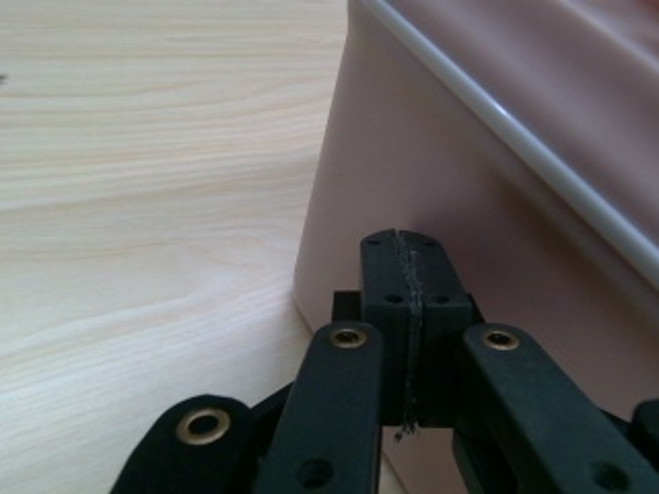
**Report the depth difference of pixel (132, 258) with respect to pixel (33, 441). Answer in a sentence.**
Behind pixel (33, 441), at a greater camera distance, sits pixel (132, 258), by 47mm.

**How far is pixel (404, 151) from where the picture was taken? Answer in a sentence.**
Seen from the camera, pixel (404, 151) lies at a depth of 102mm.

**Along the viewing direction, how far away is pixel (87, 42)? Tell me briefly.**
The image puts pixel (87, 42) at a depth of 275mm.

